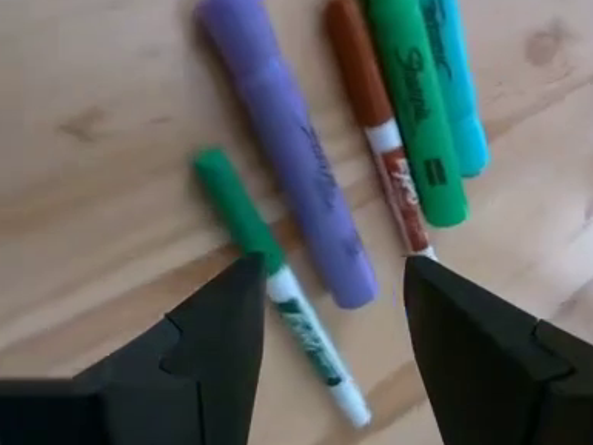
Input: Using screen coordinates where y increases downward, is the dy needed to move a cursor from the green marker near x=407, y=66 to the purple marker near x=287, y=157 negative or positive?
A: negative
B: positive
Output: B: positive
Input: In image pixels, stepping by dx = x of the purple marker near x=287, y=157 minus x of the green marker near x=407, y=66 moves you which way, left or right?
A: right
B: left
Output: B: left
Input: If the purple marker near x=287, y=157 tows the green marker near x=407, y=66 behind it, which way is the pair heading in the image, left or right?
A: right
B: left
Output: B: left
